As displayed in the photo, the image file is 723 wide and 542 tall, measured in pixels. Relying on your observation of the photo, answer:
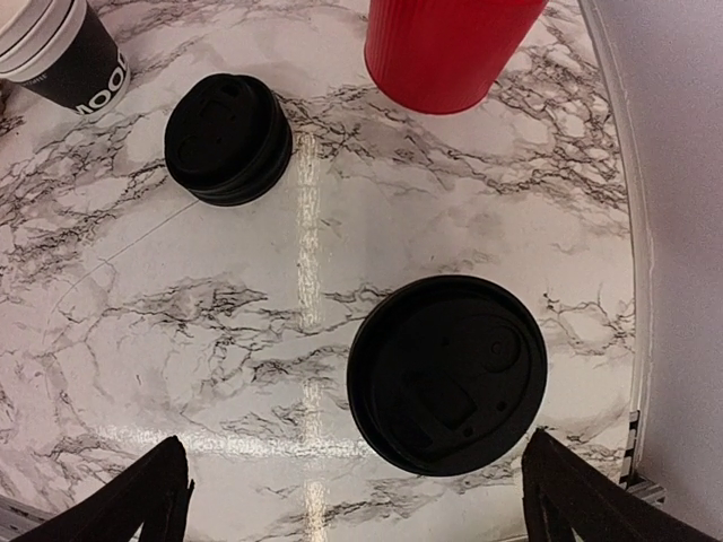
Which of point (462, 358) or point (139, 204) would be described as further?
point (139, 204)

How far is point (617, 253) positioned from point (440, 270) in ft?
0.52

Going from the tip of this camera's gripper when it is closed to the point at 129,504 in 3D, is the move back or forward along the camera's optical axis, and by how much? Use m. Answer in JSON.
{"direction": "back", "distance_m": 0.031}

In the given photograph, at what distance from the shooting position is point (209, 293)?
0.860ft

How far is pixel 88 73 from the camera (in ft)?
0.70

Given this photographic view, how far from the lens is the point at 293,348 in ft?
0.86

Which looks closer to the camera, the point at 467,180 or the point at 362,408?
the point at 362,408

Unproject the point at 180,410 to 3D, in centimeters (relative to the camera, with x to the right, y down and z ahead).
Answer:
(-12.7, 10.5, 25.6)

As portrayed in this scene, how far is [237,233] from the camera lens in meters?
0.27

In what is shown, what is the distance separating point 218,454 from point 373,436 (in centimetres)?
16.9

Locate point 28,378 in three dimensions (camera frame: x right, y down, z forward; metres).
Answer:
(-0.287, 0.099, 0.253)

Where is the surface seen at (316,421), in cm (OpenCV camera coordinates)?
(-2.5, 10.8, 25.8)

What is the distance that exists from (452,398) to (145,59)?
13.57 inches

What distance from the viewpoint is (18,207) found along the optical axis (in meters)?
0.26

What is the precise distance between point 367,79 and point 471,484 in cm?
32.0

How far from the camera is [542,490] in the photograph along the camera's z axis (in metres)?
0.08

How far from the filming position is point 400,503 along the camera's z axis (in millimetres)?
255

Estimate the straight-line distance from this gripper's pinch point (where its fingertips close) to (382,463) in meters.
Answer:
0.19

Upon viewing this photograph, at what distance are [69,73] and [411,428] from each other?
0.978ft

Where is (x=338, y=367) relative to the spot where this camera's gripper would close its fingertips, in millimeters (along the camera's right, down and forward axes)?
(-11, 16, 167)

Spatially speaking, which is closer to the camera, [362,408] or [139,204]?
[362,408]

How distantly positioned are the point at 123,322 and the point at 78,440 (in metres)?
0.12

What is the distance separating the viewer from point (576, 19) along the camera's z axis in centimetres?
28.7

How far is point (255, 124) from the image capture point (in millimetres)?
221

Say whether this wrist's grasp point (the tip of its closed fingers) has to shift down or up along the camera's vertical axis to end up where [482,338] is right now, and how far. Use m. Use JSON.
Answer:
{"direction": "up", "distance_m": 0.024}
